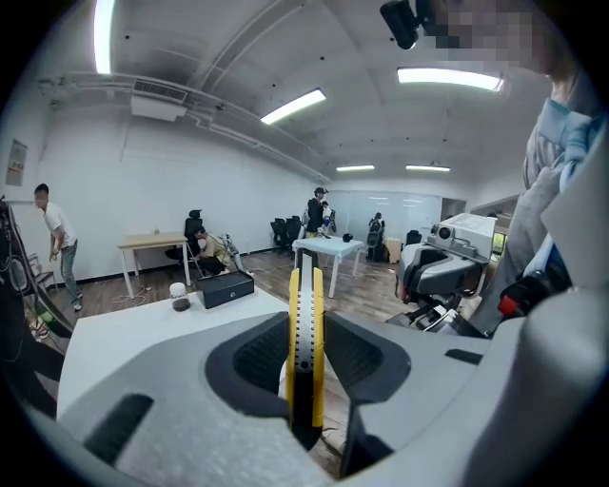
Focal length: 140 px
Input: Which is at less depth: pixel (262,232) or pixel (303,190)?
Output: pixel (262,232)
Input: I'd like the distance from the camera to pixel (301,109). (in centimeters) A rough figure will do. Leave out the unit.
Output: 250
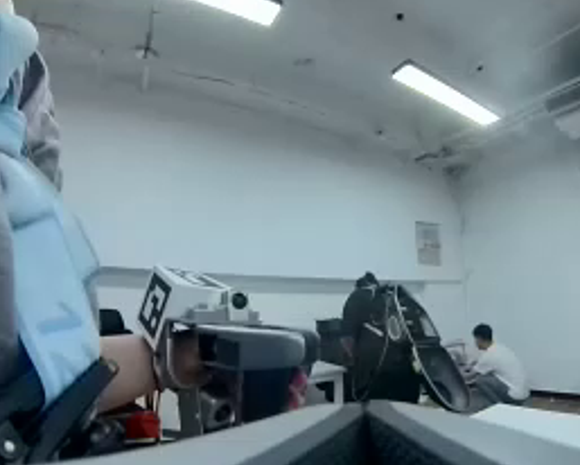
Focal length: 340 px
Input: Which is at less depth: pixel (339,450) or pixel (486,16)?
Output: pixel (339,450)
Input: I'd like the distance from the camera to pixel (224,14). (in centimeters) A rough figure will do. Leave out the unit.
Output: 250
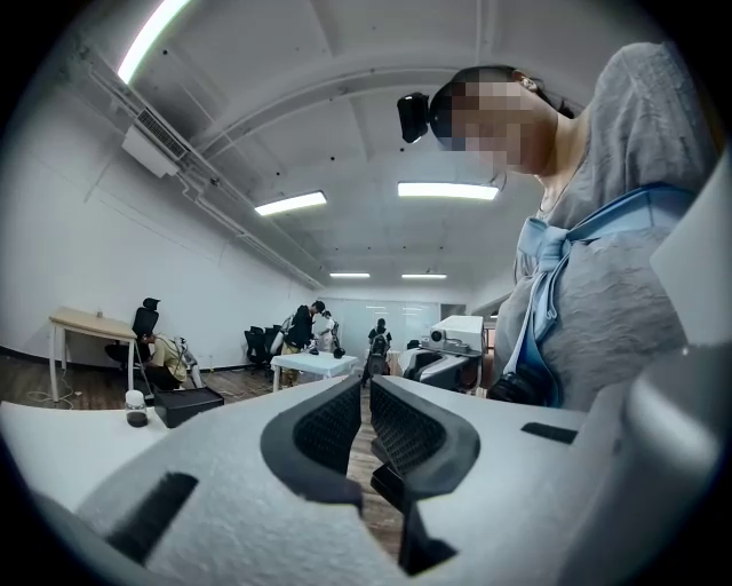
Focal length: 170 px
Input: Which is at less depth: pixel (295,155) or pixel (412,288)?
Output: pixel (295,155)
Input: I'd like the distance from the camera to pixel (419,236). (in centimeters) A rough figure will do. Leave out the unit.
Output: 397
